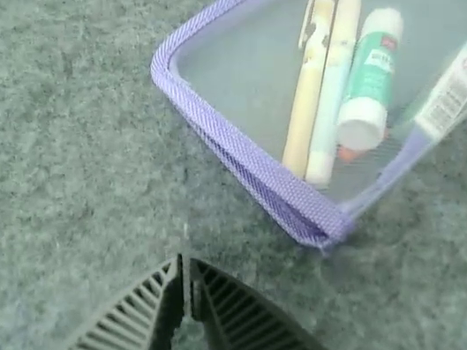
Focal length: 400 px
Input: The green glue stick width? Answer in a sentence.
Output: A grasp on the green glue stick requires a jaw opening of about 1.8 centimetres.
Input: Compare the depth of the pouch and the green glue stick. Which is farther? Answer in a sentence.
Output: Seen from the camera, of the pouch and the green glue stick the further one is the pouch.
